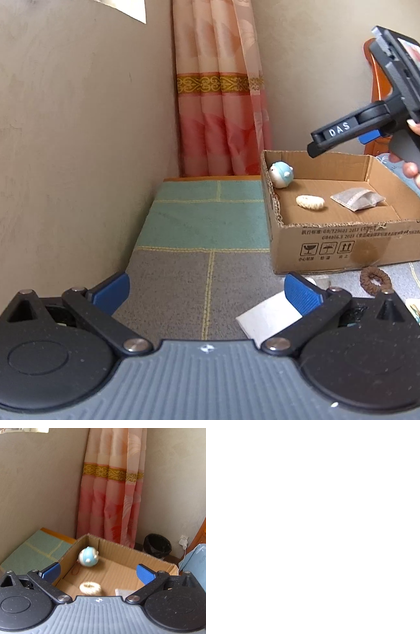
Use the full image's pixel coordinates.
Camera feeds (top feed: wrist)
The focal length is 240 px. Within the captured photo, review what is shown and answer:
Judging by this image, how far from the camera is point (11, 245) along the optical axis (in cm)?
13.3

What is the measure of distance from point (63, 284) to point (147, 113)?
380mm

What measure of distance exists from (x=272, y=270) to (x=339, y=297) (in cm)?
21.6

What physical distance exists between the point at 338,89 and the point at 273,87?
1.168 ft

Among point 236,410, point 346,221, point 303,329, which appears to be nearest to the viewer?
point 236,410

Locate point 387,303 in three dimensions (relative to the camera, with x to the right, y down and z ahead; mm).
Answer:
(74, 38, 74)

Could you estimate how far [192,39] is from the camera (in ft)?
2.042

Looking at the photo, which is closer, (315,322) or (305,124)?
(315,322)

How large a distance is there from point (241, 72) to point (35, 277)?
2.519 ft

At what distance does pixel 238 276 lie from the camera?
0.953ft

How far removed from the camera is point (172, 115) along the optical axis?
688 mm

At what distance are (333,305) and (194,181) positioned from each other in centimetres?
44.8

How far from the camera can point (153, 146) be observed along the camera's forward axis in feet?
1.659

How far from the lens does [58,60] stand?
0.547 feet

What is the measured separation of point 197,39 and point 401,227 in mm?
734

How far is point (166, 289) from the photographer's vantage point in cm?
27.7

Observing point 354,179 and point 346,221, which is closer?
point 346,221

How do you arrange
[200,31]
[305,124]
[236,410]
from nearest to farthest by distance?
[236,410] < [200,31] < [305,124]

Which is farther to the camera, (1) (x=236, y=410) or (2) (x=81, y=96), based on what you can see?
(2) (x=81, y=96)

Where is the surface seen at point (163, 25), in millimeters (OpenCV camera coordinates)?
(-129, -531, 530)

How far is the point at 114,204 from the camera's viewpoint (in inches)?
12.56

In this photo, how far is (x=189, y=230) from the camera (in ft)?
1.212

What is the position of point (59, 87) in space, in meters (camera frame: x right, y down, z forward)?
(-0.146, -0.122, 0.179)
